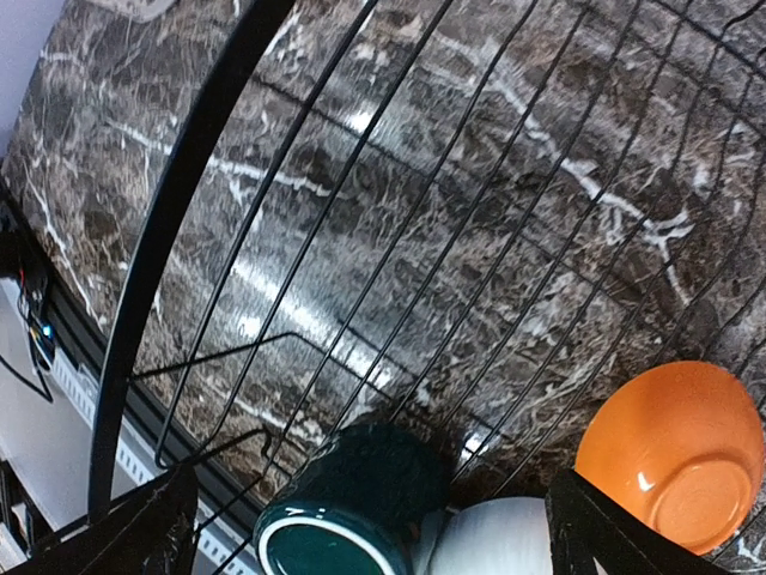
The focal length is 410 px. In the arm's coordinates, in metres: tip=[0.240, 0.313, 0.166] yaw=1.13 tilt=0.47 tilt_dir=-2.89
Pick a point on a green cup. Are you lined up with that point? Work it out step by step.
Green cup: at (359, 503)
Spot straight below the gripper: (454, 353)
Error right in the image ≈ -0.026 m
Error up in the image ≈ -0.046 m
Image right, in the arm's axes = (cos(yaw), sin(yaw)) = (cos(1.13), sin(1.13)) = (0.427, 0.904)
Image up, in the arm's axes = (-sin(yaw), cos(yaw)) = (-0.904, 0.427)
Move = error right × image right + error up × image up = -0.026 × (0.427, 0.904) + (-0.046) × (-0.904, 0.427) = (0.030, -0.043) m
Goal = tip + move = (0.240, 0.313) + (0.030, -0.043) = (0.270, 0.270) m
Length of the move = √(0.030² + (-0.043)²) = 0.052 m
Lined up (within 0.02 m)? 0.052 ≥ 0.02, so no
